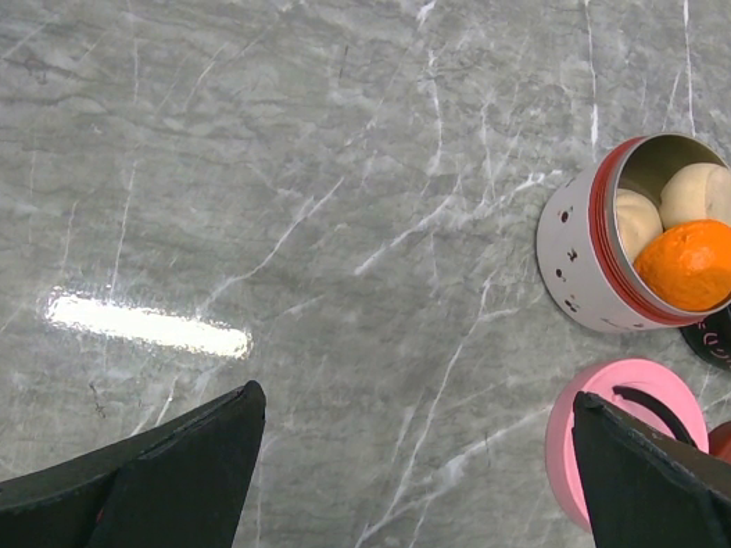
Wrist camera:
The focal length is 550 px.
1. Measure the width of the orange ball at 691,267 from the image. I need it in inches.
Just about 2.1 in.
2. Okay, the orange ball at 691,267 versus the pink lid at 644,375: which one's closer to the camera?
Pretty sure it's the orange ball.
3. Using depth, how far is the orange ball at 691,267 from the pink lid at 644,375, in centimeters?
Roughly 9.6 cm.
